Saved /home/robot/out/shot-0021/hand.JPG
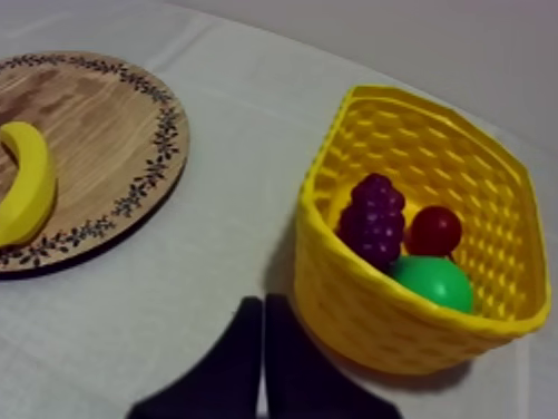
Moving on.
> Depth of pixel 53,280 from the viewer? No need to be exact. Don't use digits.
twenty-seven centimetres
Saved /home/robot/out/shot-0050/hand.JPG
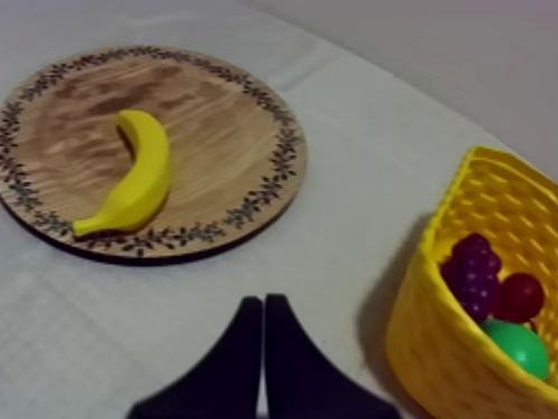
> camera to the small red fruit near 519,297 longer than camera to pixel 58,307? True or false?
true
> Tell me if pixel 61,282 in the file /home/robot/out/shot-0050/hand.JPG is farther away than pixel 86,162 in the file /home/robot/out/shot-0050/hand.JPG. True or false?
false
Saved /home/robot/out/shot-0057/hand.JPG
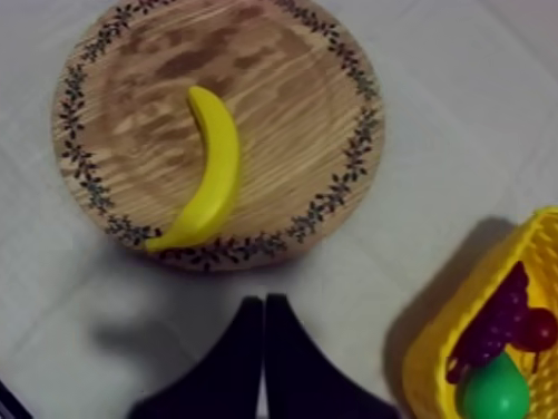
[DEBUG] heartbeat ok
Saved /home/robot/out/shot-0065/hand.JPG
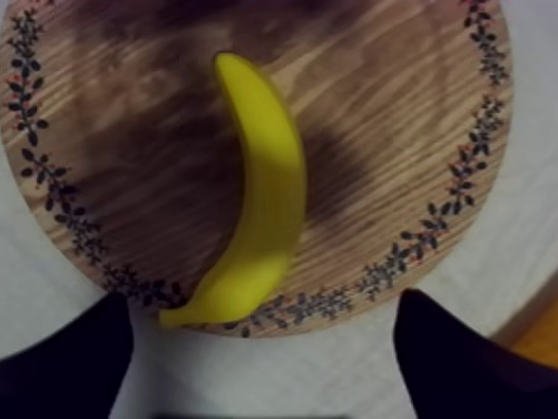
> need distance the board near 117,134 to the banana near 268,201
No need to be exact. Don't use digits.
nine centimetres
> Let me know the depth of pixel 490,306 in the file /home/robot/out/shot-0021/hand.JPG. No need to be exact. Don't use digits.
twenty-nine centimetres
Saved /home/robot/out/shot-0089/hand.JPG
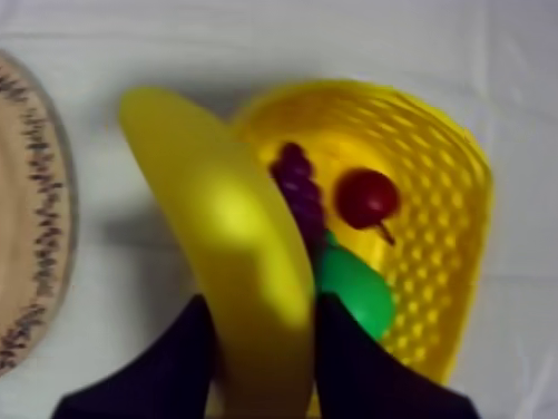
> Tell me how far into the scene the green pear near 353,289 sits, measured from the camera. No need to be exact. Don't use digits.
thirty centimetres
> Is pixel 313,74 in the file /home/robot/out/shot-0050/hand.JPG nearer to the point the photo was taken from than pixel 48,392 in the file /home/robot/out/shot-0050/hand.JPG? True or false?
false
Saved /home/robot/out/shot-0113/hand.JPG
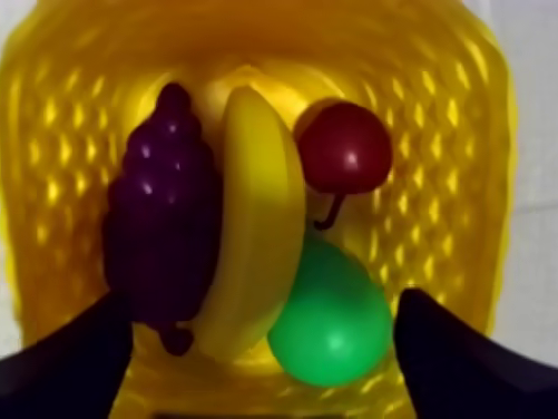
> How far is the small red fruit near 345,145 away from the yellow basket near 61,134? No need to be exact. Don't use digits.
twelve centimetres
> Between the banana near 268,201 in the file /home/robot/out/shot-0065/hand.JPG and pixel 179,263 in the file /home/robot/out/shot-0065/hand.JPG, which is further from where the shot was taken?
pixel 179,263 in the file /home/robot/out/shot-0065/hand.JPG
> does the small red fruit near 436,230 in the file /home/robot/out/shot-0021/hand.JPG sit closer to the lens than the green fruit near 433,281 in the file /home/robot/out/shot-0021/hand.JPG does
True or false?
false
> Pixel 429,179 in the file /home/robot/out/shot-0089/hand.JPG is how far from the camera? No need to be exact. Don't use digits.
thirty-two centimetres
